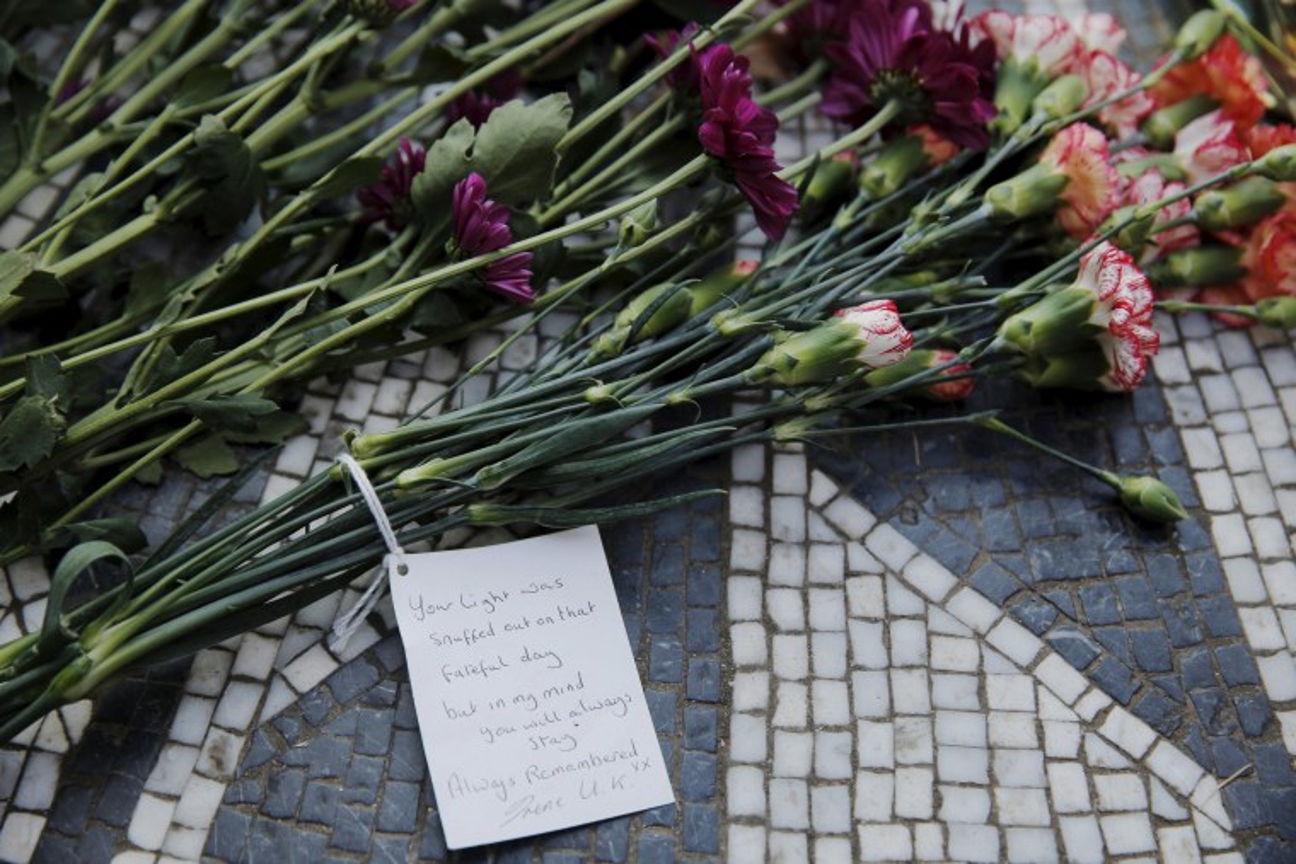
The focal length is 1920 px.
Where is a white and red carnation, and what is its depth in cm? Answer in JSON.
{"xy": [1121, 314], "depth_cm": 64.2}
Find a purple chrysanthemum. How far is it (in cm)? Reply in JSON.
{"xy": [742, 137], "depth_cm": 63.4}
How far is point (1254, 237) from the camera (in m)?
0.728
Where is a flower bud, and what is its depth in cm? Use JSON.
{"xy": [836, 346], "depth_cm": 62.3}
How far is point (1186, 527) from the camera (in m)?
0.700
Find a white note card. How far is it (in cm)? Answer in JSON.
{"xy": [527, 687], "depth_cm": 64.5}
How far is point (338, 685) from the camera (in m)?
0.648
